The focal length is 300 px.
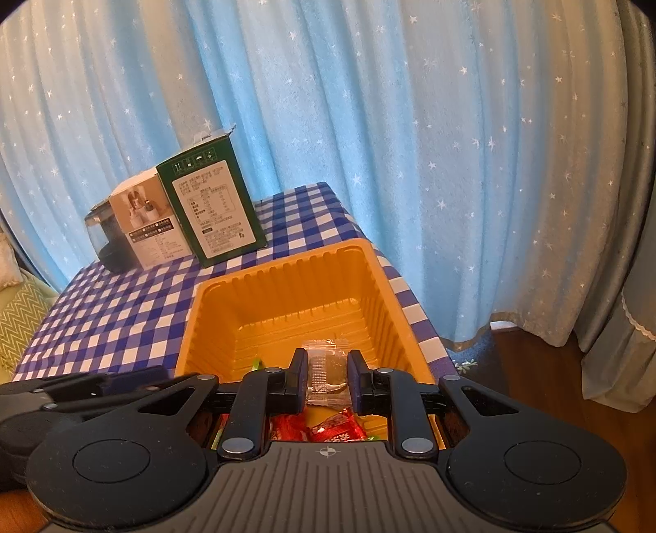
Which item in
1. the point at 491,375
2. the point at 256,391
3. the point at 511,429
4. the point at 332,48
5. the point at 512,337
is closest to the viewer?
the point at 511,429

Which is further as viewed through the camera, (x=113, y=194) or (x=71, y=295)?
(x=71, y=295)

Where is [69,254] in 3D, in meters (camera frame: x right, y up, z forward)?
(-1.169, 0.133, 1.021)

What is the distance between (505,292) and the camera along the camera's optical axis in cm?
100.9

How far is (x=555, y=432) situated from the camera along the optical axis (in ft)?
0.167

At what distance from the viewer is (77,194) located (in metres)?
0.815

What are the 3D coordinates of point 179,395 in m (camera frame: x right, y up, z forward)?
(-0.044, -0.033, 0.080)

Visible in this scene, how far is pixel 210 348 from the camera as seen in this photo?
309 mm

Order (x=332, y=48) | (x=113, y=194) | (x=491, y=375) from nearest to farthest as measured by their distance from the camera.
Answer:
(x=113, y=194) → (x=332, y=48) → (x=491, y=375)

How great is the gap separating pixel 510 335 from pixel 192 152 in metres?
1.265

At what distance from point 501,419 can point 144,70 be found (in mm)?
1017

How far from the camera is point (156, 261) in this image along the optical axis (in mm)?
581

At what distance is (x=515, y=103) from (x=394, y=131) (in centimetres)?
34.5

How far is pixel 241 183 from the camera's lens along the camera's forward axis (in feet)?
1.488

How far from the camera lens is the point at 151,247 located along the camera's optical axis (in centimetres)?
56.2

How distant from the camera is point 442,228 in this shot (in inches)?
31.82

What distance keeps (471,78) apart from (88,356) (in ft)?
3.153

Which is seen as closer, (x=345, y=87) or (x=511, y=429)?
(x=511, y=429)

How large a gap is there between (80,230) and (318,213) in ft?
3.317

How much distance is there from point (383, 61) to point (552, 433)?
0.735 metres

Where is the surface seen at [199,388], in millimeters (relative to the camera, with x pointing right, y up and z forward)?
(-38, -31, 83)

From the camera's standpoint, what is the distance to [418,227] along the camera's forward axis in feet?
2.733

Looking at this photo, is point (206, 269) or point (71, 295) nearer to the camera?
point (206, 269)
